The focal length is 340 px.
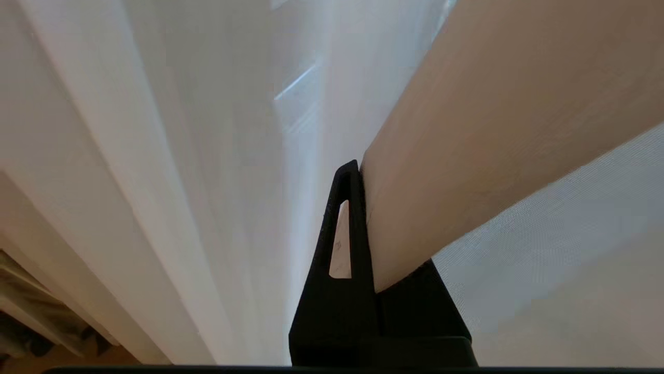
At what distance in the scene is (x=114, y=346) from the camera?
1.122 m
